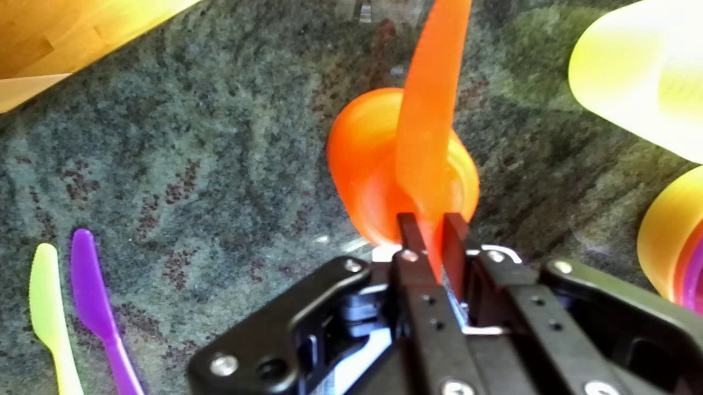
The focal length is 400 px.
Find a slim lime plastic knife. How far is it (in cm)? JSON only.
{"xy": [45, 286], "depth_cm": 26.6}
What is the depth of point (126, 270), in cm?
26.7
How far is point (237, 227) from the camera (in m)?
0.261
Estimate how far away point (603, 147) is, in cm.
25.4
